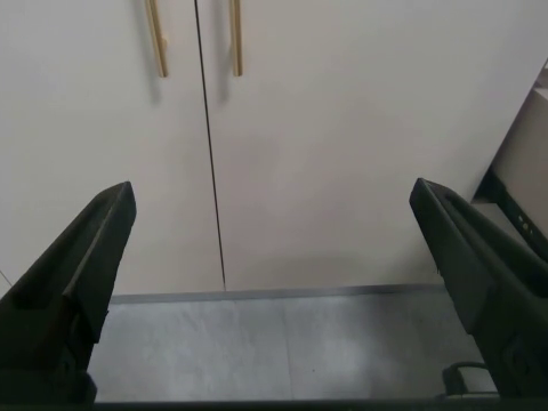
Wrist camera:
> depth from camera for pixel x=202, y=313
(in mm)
Approximately 854 mm
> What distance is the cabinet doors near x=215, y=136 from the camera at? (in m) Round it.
Approximately 0.49 m
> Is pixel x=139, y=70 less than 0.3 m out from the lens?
No
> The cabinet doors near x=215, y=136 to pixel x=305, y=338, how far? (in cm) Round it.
Approximately 53 cm
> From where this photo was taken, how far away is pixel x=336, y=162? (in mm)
Approximately 546 mm
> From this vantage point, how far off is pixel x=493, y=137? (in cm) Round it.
Approximately 55 cm
